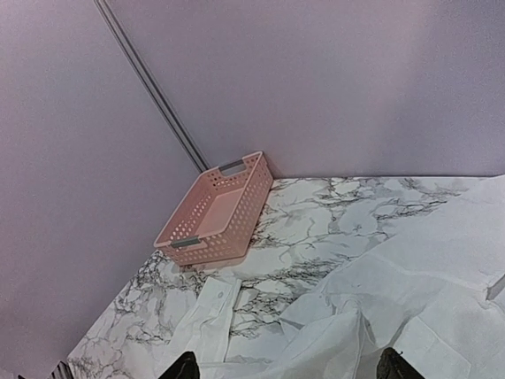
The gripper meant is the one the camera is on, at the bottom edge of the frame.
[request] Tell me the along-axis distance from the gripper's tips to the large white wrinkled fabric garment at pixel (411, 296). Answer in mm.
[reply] 209mm
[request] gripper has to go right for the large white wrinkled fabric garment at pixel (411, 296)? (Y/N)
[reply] Y
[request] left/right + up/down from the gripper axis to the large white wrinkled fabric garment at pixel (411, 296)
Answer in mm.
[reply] right 161mm; down 157mm
